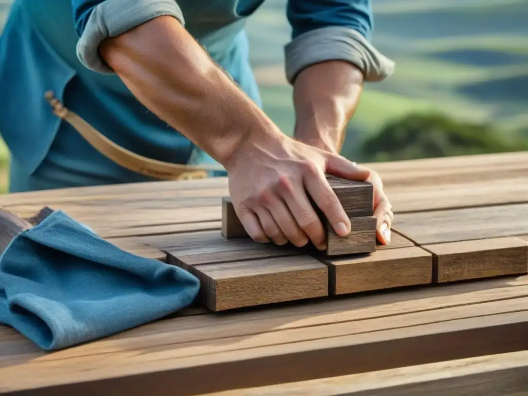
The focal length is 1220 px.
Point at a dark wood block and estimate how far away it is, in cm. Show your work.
Position in the image: (261, 282)
Edge pixels: (200, 287), (327, 277)
Apparent span = √((327 − 200)² + (287 − 277)²) = 127 px
Real span ≈ 12.4 cm
Depth = focal length × real span ÷ apparent span = 1220 × 12.4 ÷ 127 = 119.1 cm
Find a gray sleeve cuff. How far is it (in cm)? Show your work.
Position in the image: (335, 51)
Edge pixels: (286, 47), (394, 63)
Apparent span = √((394 − 286)² + (63 − 47)²) = 109 px
Real span ≈ 15.1 cm
Depth = focal length × real span ÷ apparent span = 1220 × 15.1 ÷ 109 = 169.0 cm
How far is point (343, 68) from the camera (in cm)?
167.5
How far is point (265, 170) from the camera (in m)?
1.29
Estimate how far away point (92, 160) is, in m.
1.84
